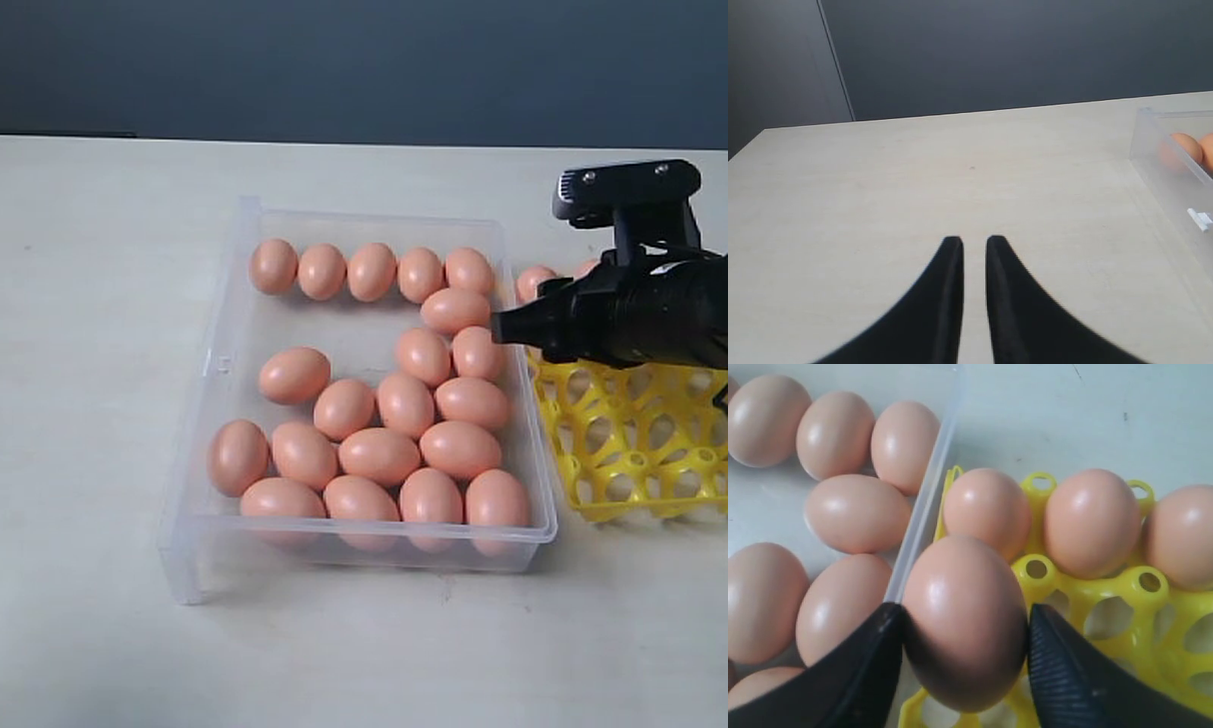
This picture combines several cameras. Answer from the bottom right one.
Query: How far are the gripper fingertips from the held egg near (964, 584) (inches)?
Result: Approx. 0.8in.
